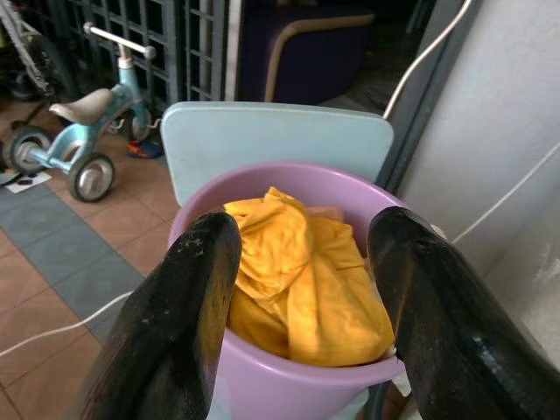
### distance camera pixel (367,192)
53.0 centimetres

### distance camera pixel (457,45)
76.9 centimetres

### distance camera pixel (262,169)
51.0 centimetres

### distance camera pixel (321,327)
34.5 centimetres

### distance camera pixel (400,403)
85.6 centimetres

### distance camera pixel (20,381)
80.6 centimetres

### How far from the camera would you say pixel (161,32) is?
130.6 centimetres

